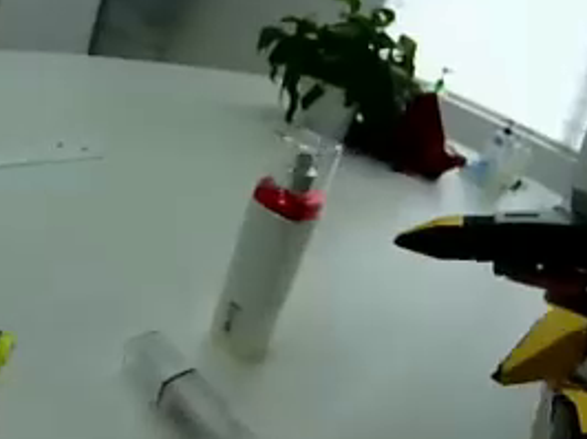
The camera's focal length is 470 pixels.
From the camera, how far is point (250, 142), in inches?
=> 33.2 inches from the camera.
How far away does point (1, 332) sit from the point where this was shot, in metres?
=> The camera is 0.259 metres from point (1, 332).
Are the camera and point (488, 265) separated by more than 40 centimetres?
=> yes
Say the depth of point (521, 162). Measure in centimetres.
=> Close to 148.0 centimetres.
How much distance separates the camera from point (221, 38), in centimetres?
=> Roughly 295.7 centimetres.
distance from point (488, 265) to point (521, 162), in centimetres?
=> About 97.6 centimetres, straight-line.
